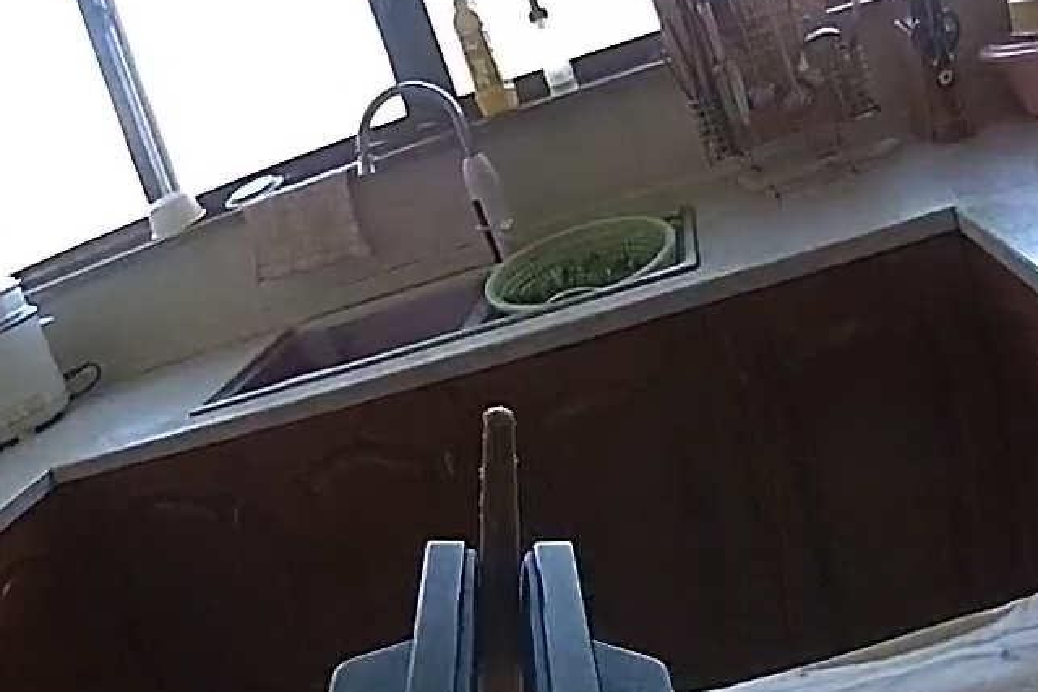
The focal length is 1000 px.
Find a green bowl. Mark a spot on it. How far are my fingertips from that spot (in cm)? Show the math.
Where the fingertips would meet: pixel (494, 588), depth ≈ 12.9 cm
Green bowl: pixel (532, 271), depth ≈ 154.9 cm
Ahead = object depth - fingertip depth = 154.9 - 12.9 = 142.0 cm
Right of the fingertips ≈ 7.1 cm
Down from the fingertips ≈ -10.0 cm
Straight-line distance = √(ahead² + right² + down²) = √(142.0² + 7.1² + (-10.0)²) = 142.5 cm
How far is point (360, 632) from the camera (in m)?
1.492
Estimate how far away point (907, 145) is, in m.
1.527
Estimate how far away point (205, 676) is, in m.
1.578
